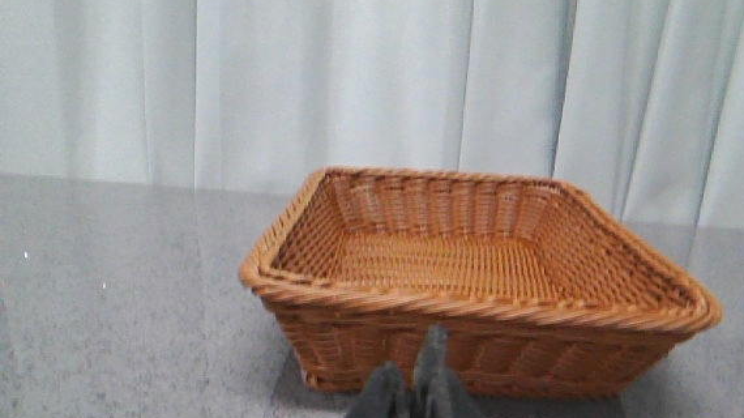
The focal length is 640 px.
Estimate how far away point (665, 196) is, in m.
0.801
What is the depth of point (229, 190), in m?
0.785
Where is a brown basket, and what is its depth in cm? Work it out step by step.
Location: (555, 303)
Edge pixels: (240, 276), (703, 289)
Apparent span = sqrt((703 - 240)^2 + (289 - 276)^2) = 463 px
Actual span: about 23.8 cm
Depth = focal length * actual span / apparent span = 640 * 23.8 / 463 = 32.9 cm
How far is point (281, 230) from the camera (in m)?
0.390
